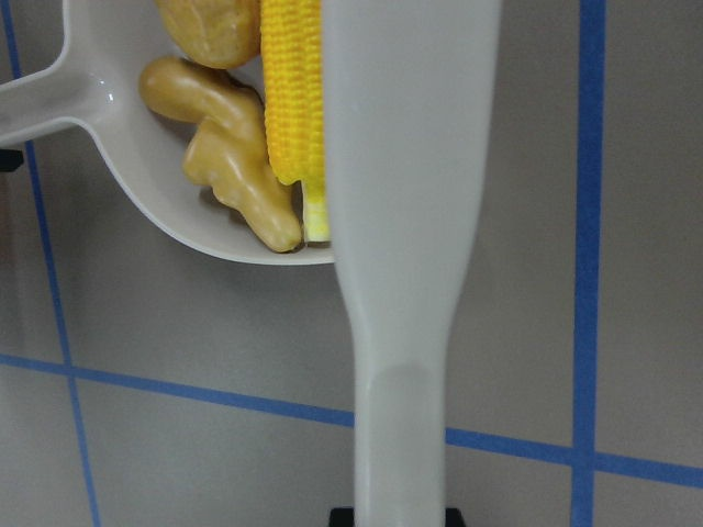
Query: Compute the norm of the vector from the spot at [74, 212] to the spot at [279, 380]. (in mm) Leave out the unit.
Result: 204
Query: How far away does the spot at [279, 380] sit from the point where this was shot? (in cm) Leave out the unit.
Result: 32.7
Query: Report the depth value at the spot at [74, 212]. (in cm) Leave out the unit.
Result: 38.0
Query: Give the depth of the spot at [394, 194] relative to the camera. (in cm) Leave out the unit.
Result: 10.2
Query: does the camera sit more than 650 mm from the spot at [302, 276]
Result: No.
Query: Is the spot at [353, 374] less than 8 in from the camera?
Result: No.
